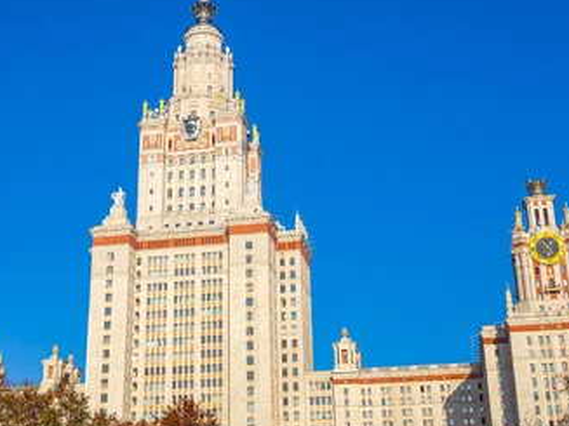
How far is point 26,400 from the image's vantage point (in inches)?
2169

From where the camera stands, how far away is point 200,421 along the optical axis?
71030mm

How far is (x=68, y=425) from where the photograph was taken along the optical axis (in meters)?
58.2

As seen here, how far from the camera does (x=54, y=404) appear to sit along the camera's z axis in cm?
6300

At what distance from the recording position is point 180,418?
223 feet

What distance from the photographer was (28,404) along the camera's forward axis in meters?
55.0
